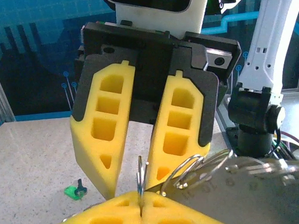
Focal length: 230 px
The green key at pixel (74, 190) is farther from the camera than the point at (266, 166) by 35 cm.
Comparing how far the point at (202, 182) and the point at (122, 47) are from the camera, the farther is the point at (122, 47).
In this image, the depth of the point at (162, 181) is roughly 10 cm.
